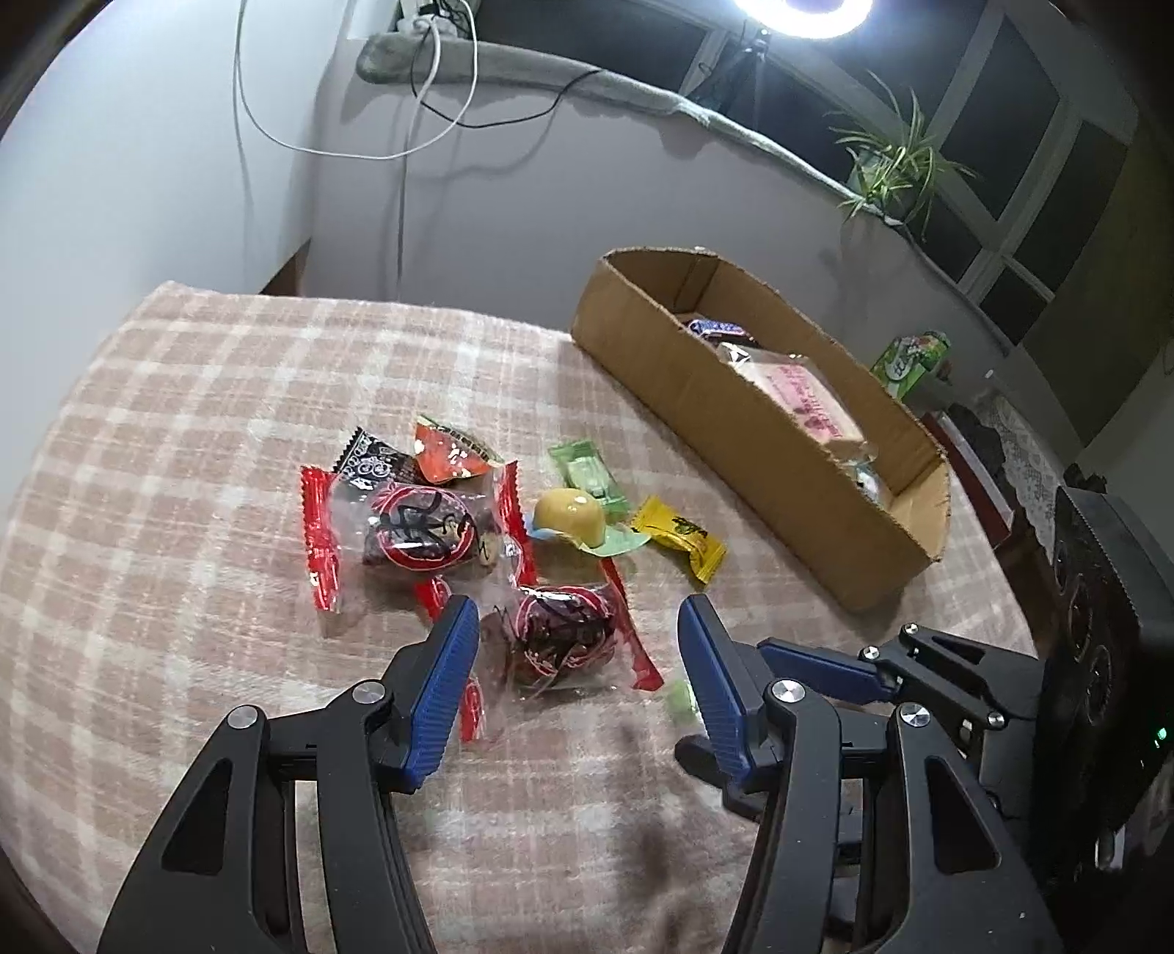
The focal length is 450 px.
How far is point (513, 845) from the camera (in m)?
0.108
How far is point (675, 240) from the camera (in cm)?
59.9
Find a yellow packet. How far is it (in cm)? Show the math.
Pixel: (658, 518)
Endpoints: (640, 509), (717, 567)
Span in pixels = sqrt((717 - 640)**2 + (567 - 509)**2) = 96 px
Real span ~ 4.6 cm
Distance = focal length * real span / span in pixels = 450 * 4.6 / 96 = 21.6 cm
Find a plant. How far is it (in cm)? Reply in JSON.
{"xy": [899, 173], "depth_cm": 43.6}
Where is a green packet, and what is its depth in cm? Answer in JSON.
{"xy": [580, 465], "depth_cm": 21.3}
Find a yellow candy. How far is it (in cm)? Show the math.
Pixel: (569, 511)
Endpoints: (538, 501), (605, 526)
Span in pixels = sqrt((605 - 538)**2 + (526 - 501)**2) = 72 px
Real span ~ 2.7 cm
Distance = focal length * real span / span in pixels = 450 * 2.7 / 72 = 16.9 cm
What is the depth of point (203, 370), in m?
0.173
